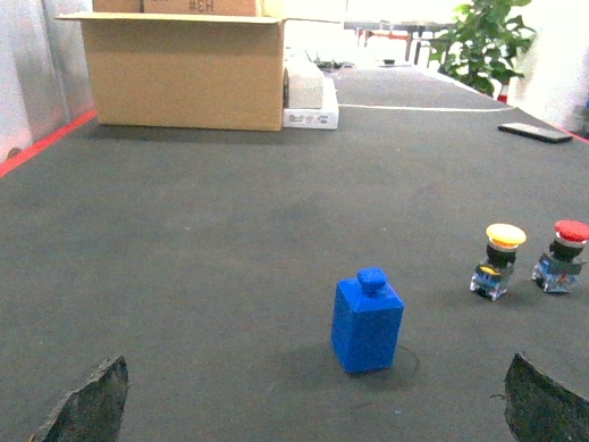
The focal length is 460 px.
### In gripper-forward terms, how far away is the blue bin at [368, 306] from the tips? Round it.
24 centimeters

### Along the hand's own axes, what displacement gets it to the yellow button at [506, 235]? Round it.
23 centimeters right, 14 centimeters down, 36 centimeters forward

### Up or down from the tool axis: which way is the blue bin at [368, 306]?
Down

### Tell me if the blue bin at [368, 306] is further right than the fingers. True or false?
True

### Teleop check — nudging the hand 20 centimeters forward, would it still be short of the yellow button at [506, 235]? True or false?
True

